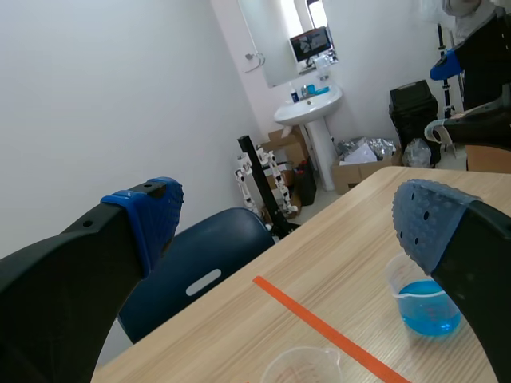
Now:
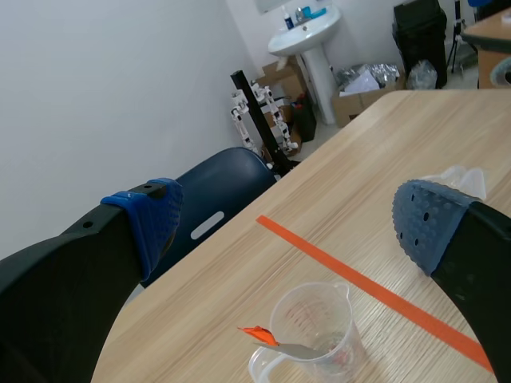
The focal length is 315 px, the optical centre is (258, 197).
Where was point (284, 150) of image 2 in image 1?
[284, 212]
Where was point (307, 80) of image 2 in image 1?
[309, 148]
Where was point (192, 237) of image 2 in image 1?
[187, 293]
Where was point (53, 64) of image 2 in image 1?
[77, 119]
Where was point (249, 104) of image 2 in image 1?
[253, 166]
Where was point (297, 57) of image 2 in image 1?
[301, 127]
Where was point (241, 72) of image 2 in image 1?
[247, 137]
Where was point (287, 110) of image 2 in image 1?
[288, 174]
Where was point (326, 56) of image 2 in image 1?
[327, 128]
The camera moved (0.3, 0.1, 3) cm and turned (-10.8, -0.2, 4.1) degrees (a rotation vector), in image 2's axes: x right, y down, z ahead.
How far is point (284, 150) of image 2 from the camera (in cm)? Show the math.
Match in image 1: (284, 212)
Lens distortion: small
Corrected for the turn = (284, 212) rotated by (10.8, 0.2, -4.1) degrees = (284, 150)
Disparity in x = 284 - 284 = 0 px, too small to triangulate
Depth ≈ 225.1 cm
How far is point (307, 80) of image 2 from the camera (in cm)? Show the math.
Match in image 1: (309, 148)
Lens distortion: small
Corrected for the turn = (309, 148) rotated by (10.8, 0.2, -4.1) degrees = (307, 81)
Disparity in y = 81 - 80 = 1 px, too small to triangulate
Depth ≈ 258.8 cm
